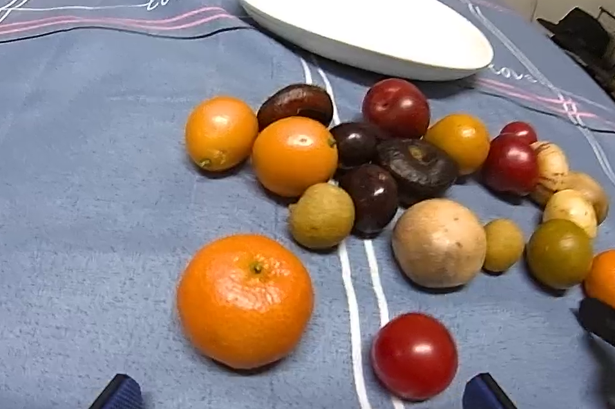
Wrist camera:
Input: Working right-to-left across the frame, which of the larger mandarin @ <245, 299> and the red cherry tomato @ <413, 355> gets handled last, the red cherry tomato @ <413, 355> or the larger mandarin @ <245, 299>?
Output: the larger mandarin
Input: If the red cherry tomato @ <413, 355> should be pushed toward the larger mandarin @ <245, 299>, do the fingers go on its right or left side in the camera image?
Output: right
